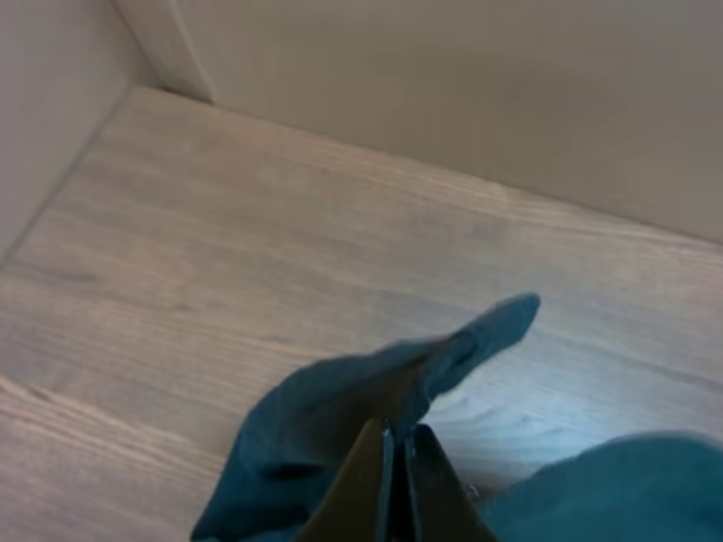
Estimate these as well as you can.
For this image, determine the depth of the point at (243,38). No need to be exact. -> About 51 centimetres
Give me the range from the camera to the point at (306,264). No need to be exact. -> About 54 centimetres
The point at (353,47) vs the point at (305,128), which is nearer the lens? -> The point at (353,47)
